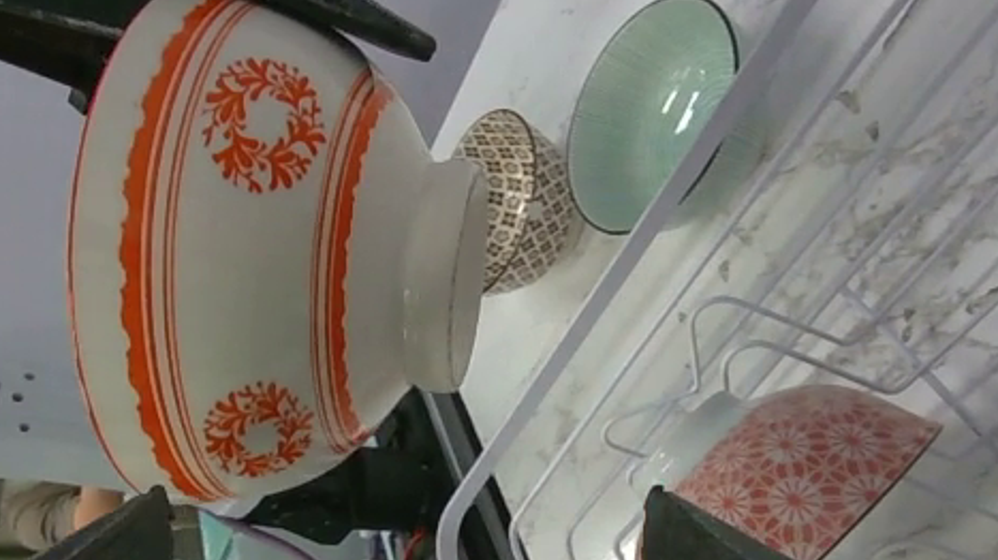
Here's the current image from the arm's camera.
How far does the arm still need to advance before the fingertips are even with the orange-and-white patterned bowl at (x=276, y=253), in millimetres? 30 millimetres
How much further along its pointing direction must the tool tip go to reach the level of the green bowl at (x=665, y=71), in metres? 0.317 metres
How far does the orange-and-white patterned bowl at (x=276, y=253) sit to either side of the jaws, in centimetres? left 2.2 centimetres
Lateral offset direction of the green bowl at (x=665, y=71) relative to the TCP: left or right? right
